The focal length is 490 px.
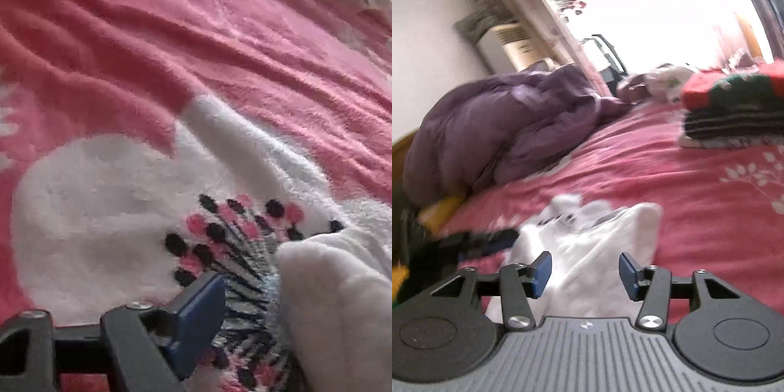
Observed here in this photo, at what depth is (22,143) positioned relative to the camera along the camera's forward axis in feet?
0.59

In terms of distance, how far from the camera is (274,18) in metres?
0.42

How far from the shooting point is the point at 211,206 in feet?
0.68

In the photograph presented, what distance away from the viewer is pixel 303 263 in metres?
0.17

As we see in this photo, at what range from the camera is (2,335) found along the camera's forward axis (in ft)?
0.30

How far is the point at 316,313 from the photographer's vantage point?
166 mm

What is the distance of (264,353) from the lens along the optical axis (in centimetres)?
16.9

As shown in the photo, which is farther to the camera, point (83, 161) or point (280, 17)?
point (280, 17)

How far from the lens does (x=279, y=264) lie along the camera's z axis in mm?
181

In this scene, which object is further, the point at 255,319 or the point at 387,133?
the point at 387,133

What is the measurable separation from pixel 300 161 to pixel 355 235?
0.07 metres

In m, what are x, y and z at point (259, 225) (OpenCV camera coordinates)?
(0.027, 0.013, 0.214)

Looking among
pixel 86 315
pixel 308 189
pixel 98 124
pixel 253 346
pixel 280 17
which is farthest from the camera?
pixel 280 17

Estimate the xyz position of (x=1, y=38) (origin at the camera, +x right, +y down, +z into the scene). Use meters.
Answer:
(-0.095, -0.071, 0.212)

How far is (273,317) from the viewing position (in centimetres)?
18.2

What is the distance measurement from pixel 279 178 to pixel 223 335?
9.7 centimetres

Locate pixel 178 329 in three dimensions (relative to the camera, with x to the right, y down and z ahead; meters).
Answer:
(-0.005, 0.030, 0.108)

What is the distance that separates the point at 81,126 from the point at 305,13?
39.0cm

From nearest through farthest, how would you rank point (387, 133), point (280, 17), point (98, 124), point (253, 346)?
point (253, 346) < point (98, 124) < point (387, 133) < point (280, 17)

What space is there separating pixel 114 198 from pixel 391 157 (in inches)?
8.91

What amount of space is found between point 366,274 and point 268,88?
0.17 meters

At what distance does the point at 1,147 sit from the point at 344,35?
0.45 metres
